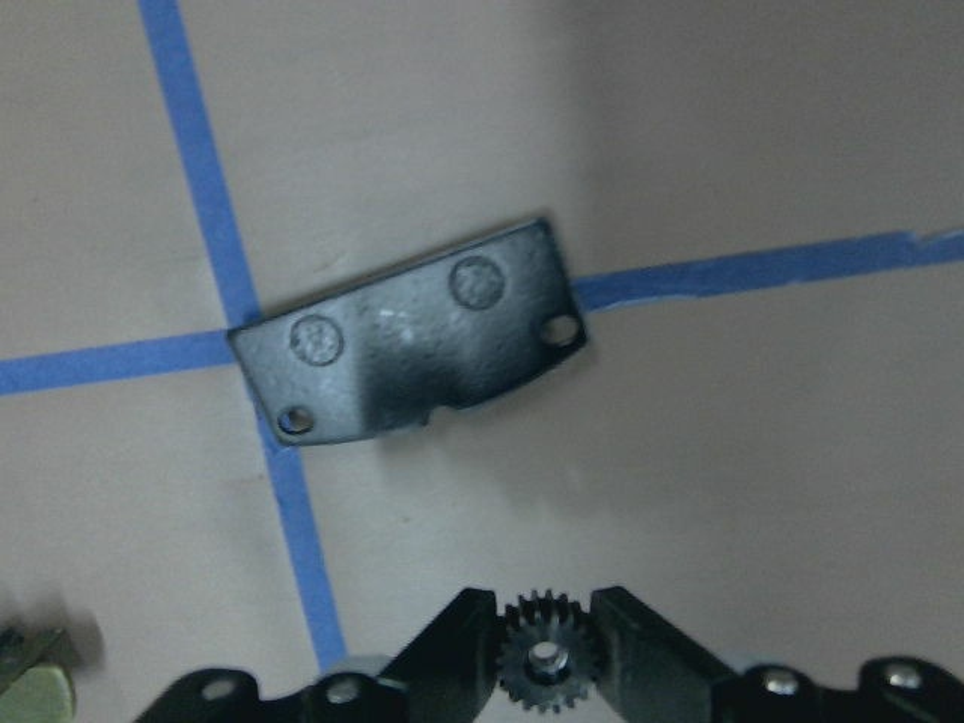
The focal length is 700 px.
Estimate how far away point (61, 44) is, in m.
0.17
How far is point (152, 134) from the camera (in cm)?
18.0
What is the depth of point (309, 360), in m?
0.18
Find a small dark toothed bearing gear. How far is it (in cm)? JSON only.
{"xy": [550, 658], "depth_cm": 12.3}
